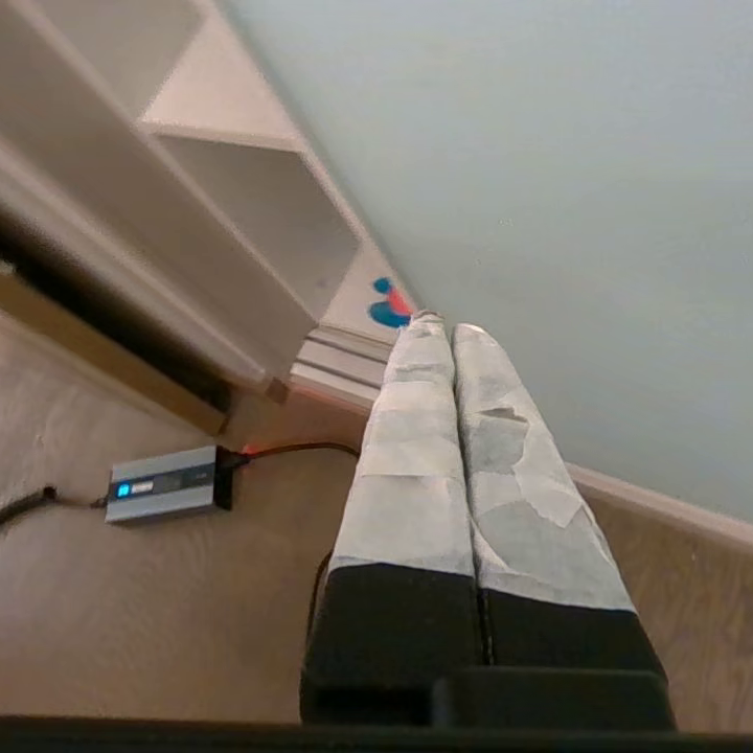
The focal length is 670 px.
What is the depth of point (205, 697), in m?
1.023
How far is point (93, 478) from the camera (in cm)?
128.9
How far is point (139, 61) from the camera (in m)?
0.729
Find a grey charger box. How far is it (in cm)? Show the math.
Location: (168, 484)
Edges: (166, 455), (174, 515)
Size in the image = √((174 - 166)² + (515 - 455)²) = 61 px
True size ≈ 10.6 cm
Distance from the camera = focal length · true size / size in the image = 670 · 10.6 / 61 = 116.4 cm
